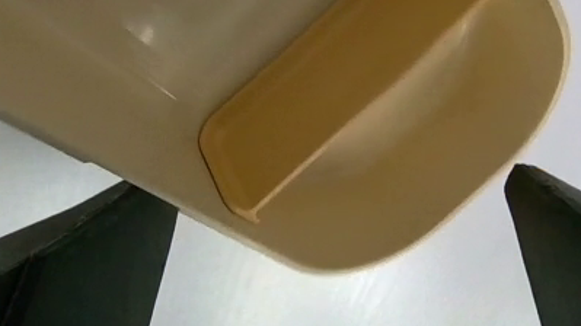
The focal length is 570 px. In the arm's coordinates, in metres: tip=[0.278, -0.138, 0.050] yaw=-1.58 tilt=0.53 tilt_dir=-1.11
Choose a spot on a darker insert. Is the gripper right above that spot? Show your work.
Darker insert: pixel (358, 70)
Going straight down, the gripper lands at: (287, 96)
Offset right in the picture ~ 0.012 m
Offset up in the picture ~ 0.021 m
Picture right, in the arm's axes = (cos(yaw), sin(yaw)) = (cos(-1.58), sin(-1.58)) = (-0.009, -1.000)
Picture up, in the arm's axes = (-sin(yaw), cos(yaw)) = (1.000, -0.009)
Move = offset right * picture right + offset up * picture up = 0.012 * (-0.009, -1.000) + 0.021 * (1.000, -0.009) = (0.021, -0.012) m
Goal = tip + move = (0.278, -0.138) + (0.021, -0.012) = (0.299, -0.150) m
Distance to move = sqrt(0.021**2 + (-0.012)**2) = 0.024 m
Lined up (within 0.02 m)? 0.024 >= 0.02, so no
